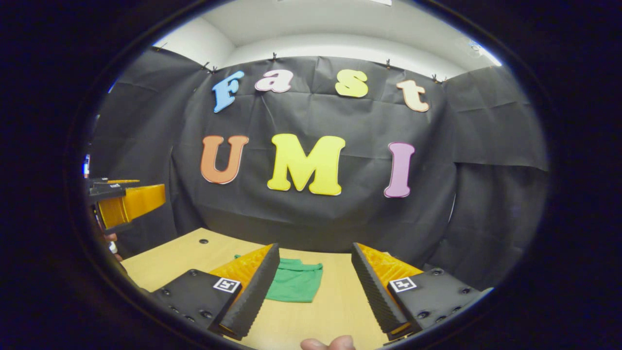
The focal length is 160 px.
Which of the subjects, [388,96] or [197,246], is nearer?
[197,246]

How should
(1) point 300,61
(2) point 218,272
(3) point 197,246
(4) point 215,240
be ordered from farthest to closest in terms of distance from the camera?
(1) point 300,61 > (4) point 215,240 > (3) point 197,246 > (2) point 218,272

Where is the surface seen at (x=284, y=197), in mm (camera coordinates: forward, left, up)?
(706, 130, -96)

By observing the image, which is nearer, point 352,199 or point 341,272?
point 341,272

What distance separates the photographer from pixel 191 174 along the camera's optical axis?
27.97 inches

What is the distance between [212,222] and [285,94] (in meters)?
0.911

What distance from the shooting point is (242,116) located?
0.722 meters

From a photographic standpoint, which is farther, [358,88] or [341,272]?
[358,88]

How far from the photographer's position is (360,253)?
4.49 inches

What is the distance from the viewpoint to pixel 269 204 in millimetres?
708

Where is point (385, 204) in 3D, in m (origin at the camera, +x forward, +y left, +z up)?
(0.679, -0.350, -0.139)

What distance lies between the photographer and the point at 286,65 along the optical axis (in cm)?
72.6

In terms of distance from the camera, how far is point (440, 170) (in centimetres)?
64.6

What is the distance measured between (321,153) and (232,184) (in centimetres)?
47.9

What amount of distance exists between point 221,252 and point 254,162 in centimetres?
52.2

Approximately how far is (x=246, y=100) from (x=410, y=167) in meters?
0.967

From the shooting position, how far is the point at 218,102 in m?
0.712

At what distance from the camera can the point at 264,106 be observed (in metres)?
0.717

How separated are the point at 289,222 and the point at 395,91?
3.351 ft

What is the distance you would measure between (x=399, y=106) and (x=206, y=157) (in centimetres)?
112.2

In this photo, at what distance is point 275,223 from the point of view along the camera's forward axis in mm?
710

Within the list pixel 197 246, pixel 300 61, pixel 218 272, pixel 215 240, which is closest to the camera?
pixel 218 272

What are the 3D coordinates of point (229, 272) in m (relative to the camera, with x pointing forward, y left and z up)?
(0.078, 0.057, -0.073)
